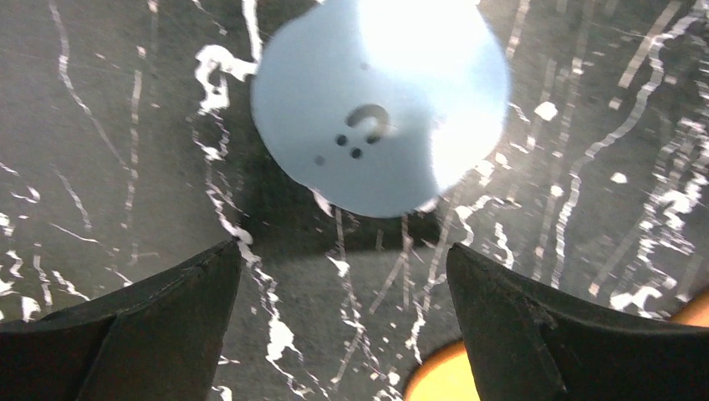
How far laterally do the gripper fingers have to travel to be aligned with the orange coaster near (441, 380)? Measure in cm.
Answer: 5.2 centimetres right
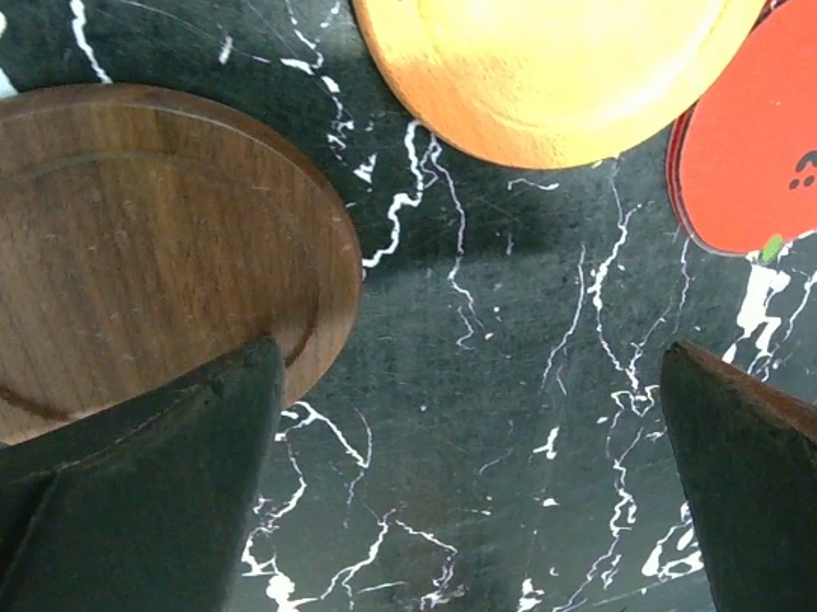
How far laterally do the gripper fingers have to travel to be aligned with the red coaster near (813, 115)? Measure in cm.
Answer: 9.0 centimetres right
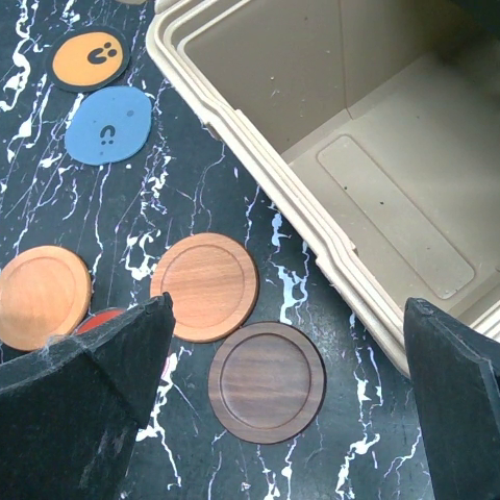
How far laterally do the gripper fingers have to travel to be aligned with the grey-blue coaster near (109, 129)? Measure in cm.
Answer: 17.7 centimetres left
